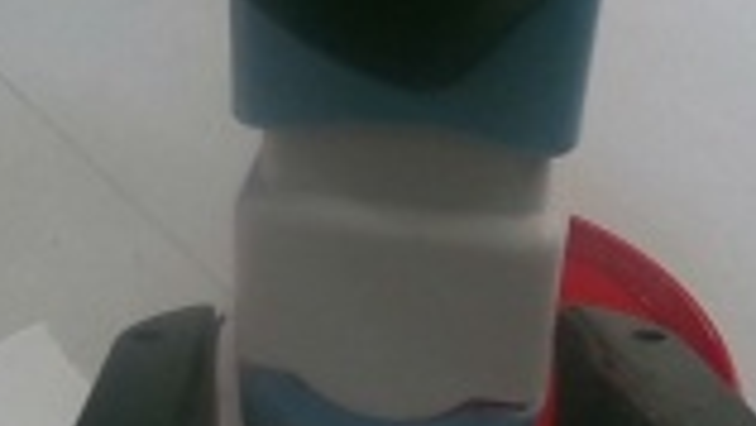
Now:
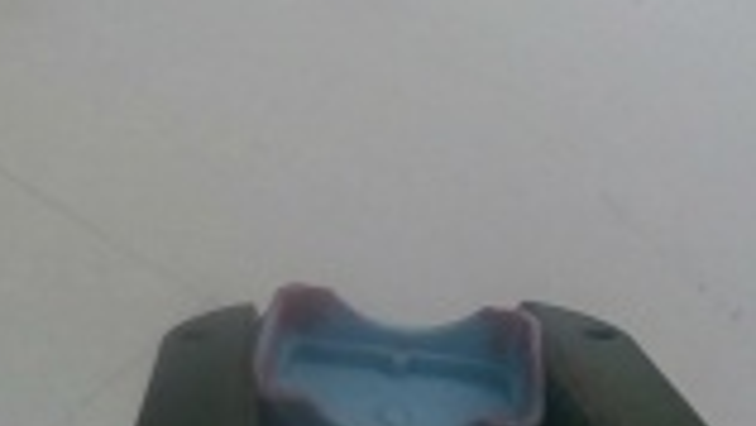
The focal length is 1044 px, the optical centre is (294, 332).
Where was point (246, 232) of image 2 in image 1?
out of view
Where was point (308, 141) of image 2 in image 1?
out of view
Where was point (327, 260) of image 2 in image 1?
out of view
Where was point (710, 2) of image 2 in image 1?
out of view
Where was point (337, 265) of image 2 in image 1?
out of view
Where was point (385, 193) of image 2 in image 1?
out of view
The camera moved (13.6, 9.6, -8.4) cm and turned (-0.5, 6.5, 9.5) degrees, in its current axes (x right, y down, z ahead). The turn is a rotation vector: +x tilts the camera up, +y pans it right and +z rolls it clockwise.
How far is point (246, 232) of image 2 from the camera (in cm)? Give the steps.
In image 1: out of view, so can't triangulate
Depth: about 21.4 cm
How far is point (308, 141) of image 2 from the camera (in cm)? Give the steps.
In image 1: out of view, so can't triangulate
Depth: about 23.8 cm
